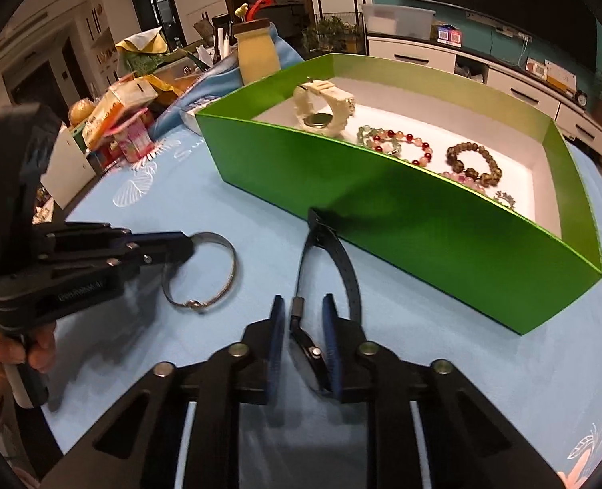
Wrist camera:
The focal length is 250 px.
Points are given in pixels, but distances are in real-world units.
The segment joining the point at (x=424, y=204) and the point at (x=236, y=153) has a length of 5.3 inches.
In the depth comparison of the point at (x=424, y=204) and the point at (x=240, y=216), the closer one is the point at (x=424, y=204).
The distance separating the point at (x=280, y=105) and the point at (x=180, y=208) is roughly 5.8 inches.
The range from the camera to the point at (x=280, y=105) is 9.1 inches.
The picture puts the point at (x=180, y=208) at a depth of 8.2 inches.
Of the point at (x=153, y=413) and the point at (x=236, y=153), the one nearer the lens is the point at (x=153, y=413).
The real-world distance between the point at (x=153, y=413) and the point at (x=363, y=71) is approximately 13.3 inches.
